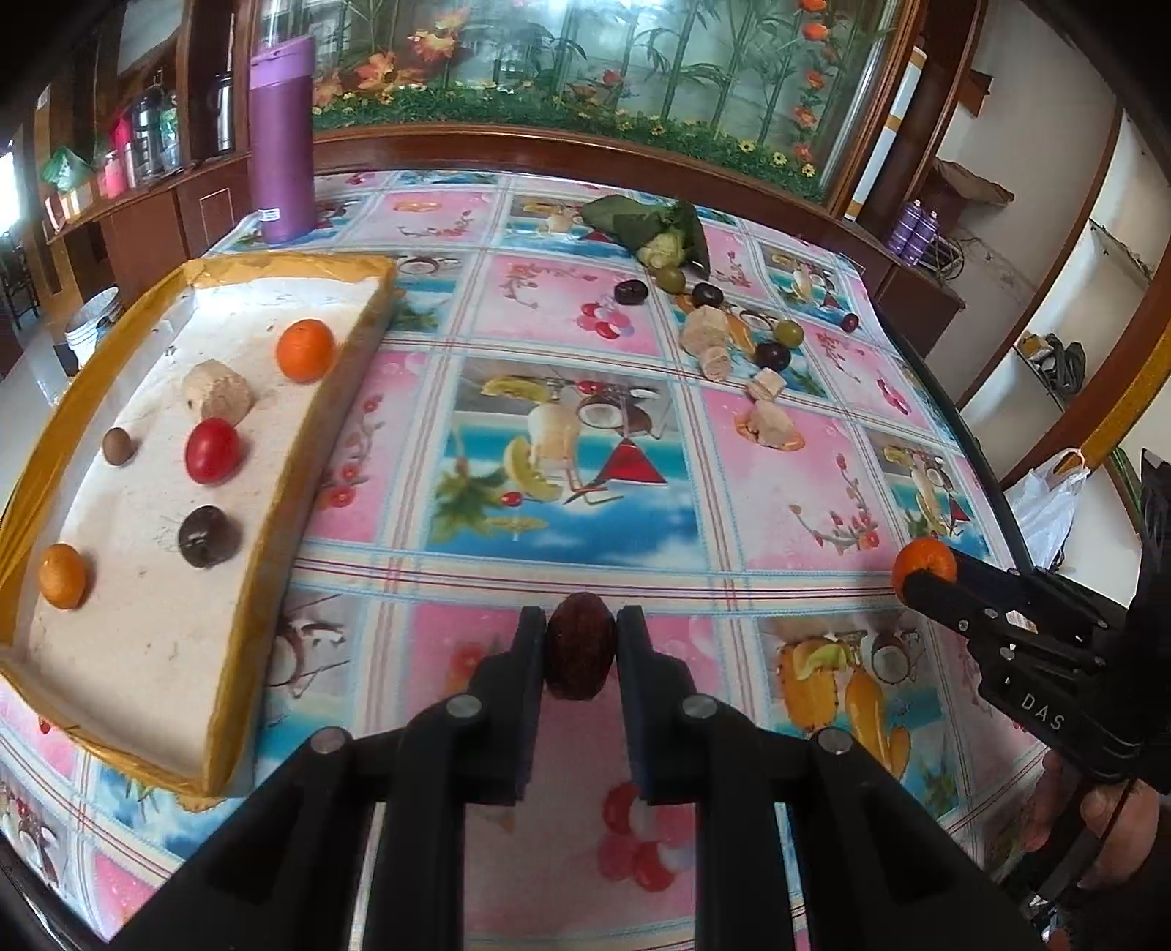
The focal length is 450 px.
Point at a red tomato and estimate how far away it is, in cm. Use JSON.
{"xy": [213, 444], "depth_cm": 15.5}
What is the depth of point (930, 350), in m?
1.227
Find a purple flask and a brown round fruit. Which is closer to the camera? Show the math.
Purple flask: pixel (278, 183), depth ≈ 26.7 cm
Brown round fruit: pixel (579, 635), depth ≈ 10.8 cm
Comparison: 10.8 < 26.7
Closer to the camera: brown round fruit
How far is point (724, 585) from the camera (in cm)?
19.3
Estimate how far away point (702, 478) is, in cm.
22.7
